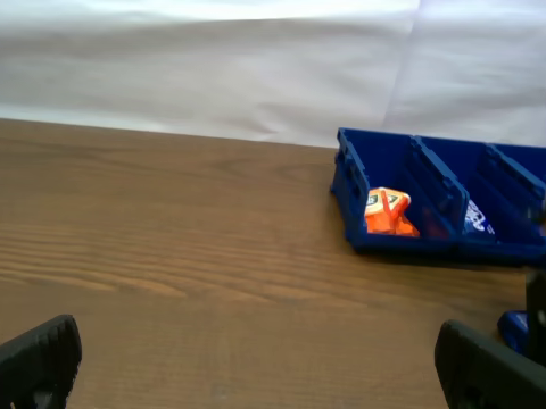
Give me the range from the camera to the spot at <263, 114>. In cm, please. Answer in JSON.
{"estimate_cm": 58.8}
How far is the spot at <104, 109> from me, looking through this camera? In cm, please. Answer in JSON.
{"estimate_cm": 57.9}
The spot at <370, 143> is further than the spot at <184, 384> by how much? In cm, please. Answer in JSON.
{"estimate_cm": 23.7}
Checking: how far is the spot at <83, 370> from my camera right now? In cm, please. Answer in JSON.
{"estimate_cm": 24.6}
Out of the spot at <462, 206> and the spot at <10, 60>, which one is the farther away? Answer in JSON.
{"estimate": "spot at <10, 60>"}
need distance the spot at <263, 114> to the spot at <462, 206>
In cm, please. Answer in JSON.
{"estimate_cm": 33.1}
